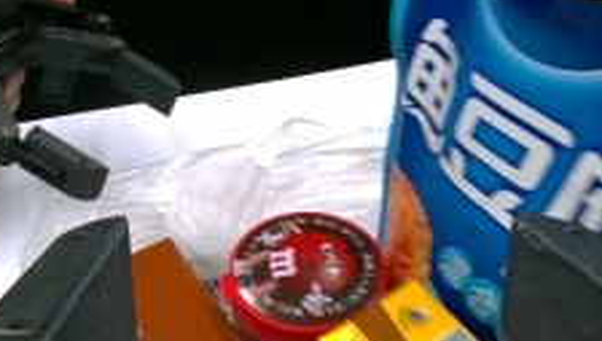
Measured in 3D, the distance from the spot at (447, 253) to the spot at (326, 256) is 0.05 meters.
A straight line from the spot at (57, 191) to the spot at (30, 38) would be 0.10 meters long.
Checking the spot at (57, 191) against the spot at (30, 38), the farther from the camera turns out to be the spot at (57, 191).
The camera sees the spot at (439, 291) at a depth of 0.21 meters.
